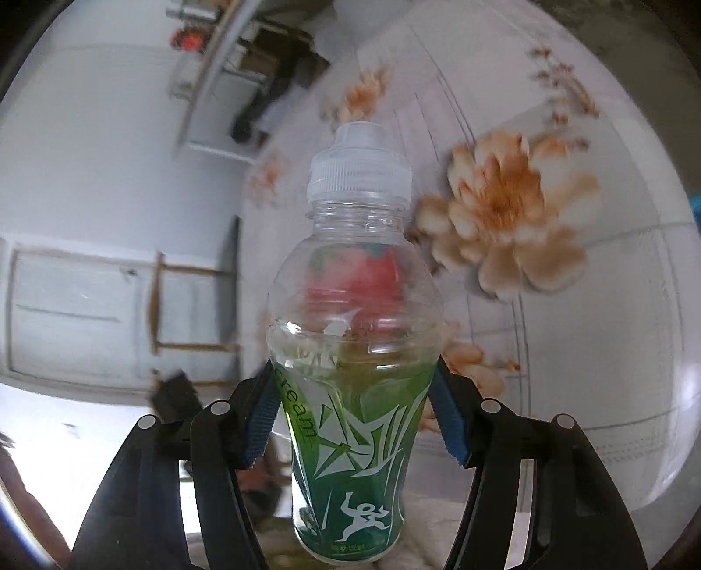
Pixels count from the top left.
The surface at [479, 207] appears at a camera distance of 0.130 m.
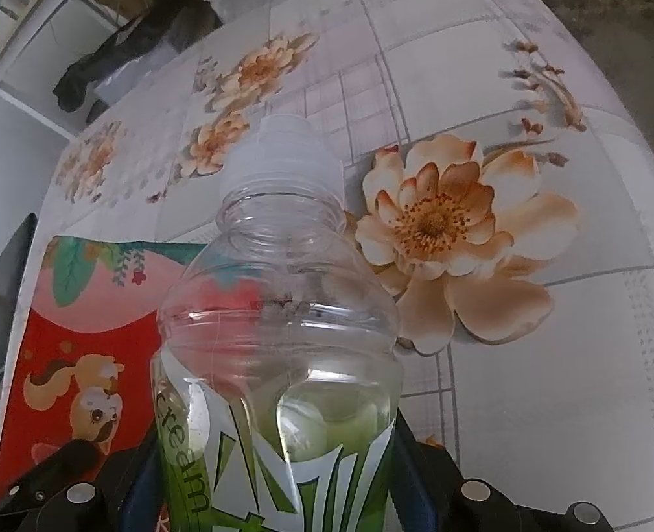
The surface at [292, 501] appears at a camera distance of 0.073 m.
